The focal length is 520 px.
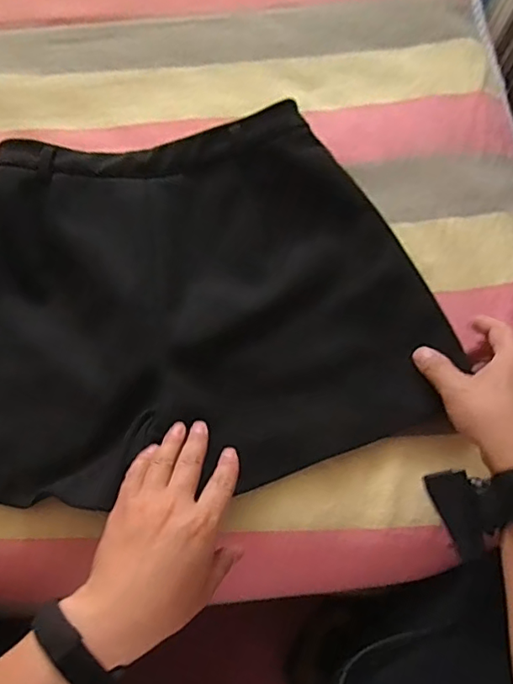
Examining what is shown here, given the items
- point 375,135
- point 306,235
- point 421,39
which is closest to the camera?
point 306,235

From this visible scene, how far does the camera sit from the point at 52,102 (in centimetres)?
64.5

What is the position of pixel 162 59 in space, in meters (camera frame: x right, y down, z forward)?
(-0.120, -0.324, 0.690)

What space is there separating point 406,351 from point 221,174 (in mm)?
264

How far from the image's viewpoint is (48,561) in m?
0.412

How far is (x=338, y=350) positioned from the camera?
49.5cm

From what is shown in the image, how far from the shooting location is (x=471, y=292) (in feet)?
1.831

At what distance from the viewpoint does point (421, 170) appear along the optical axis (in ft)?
2.010

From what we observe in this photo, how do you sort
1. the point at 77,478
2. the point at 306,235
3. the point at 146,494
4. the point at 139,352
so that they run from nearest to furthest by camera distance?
the point at 146,494
the point at 77,478
the point at 139,352
the point at 306,235

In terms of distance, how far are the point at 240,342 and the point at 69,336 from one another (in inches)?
6.28

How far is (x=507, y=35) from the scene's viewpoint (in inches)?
32.47

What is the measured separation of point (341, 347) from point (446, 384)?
3.81 inches

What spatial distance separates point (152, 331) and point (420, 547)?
1.008ft

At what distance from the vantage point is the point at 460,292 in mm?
558

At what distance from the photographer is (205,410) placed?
0.449 m

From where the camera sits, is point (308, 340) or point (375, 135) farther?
point (375, 135)

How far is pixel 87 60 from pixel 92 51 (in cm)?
1.2

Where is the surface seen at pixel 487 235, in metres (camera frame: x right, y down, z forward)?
(0.226, -0.096, 0.587)

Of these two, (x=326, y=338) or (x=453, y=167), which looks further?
(x=453, y=167)

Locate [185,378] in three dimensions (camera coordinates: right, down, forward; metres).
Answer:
(-0.066, 0.037, 0.464)

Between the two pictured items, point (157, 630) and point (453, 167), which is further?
point (453, 167)

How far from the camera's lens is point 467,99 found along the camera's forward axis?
668mm

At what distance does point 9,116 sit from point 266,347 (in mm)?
414
